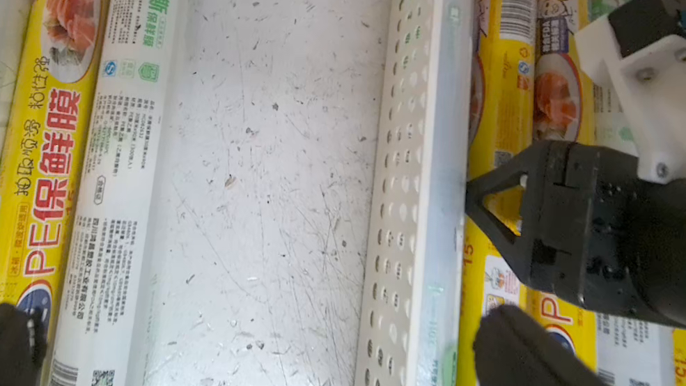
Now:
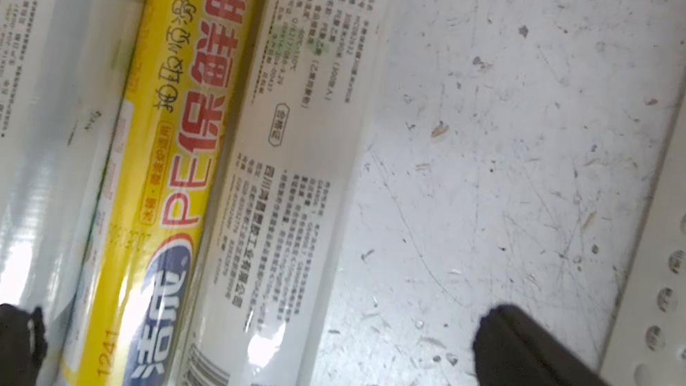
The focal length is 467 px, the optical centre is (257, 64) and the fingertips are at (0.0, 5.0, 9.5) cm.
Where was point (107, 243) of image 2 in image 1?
out of view
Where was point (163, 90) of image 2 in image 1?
[20, 182]
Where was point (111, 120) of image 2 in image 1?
out of view
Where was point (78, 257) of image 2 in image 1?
out of view
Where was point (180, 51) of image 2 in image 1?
[31, 153]
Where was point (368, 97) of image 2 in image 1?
[158, 163]
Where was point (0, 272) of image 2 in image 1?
out of view
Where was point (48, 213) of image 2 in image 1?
out of view
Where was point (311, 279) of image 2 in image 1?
[131, 289]
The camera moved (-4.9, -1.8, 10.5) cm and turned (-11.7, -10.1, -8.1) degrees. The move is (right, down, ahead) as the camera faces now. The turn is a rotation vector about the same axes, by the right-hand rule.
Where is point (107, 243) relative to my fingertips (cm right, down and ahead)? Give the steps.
Match in image 1: out of view, so can't triangulate
Estimated depth ≈ 16.2 cm
Right of the camera ≈ -5.2 cm
Down from the camera ≈ 5.8 cm
Offset = (right, down, depth) - fingertips = (-5.2, 5.8, 16.2) - (0.0, 5.0, 9.5) = (-5.2, 0.8, 6.7) cm
Between the fingers? no
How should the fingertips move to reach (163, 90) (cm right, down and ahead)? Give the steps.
Match in image 1: (20, 182)
Lens distortion: small
Corrected for the turn = (20, 182) rotated by (11.7, 10.1, 8.1) degrees = (114, 54)
Disparity in x = 114 - 163 = -49 px
Pixels from centre = 114 - 257 = -143 px
Depth = (focal length × move right - pixels from centre × move ahead) / disparity = (467 × (-4.9) - (-143) × 10.5) / (-49) = (-2288.3 - (-1501.5)) / (-49) = -786.8 / (-49) = 16.1 cm
Right of the camera = (x - centre x) × depth / focal length = (163 - 257) × 16.1 / 467 = -3.2 cm
Down from the camera = (y - centre y) × depth / focal length = (90 - 64) × 16.1 / 467 = 0.9 cm
Offset = (right, down, depth) - fingertips = (-3.2, 0.9, 16.1) - (0.0, 5.0, 9.5) = (-3.2, -4.1, 6.6) cm
Between the fingers? no
